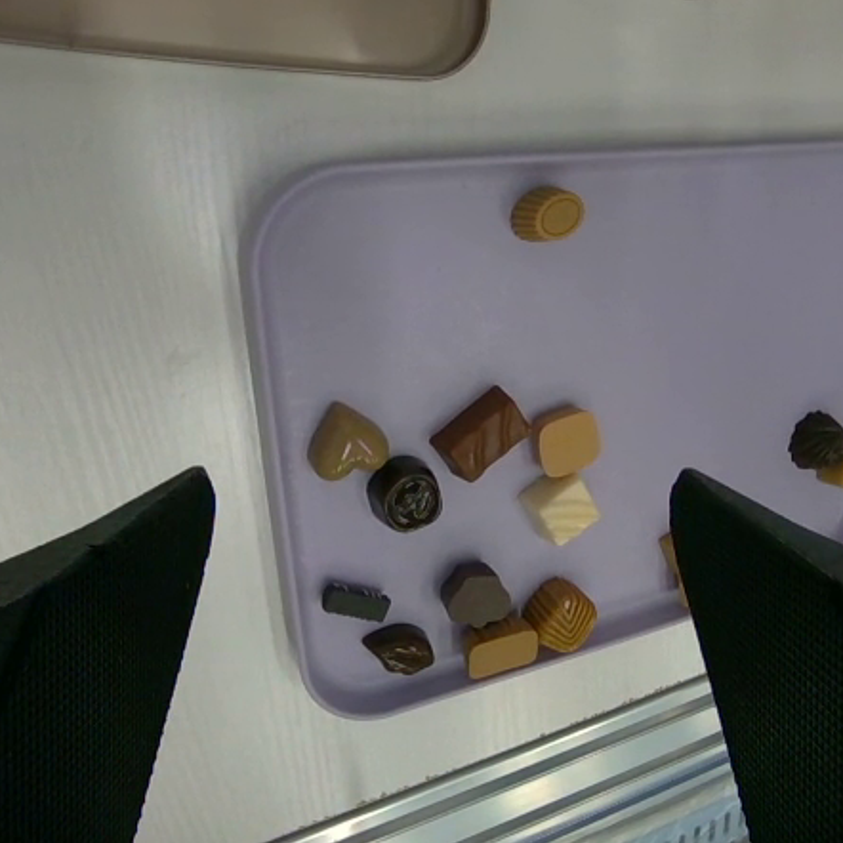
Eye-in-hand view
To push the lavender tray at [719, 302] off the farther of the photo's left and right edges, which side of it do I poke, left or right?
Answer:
right
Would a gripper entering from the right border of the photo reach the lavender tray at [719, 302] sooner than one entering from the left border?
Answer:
yes
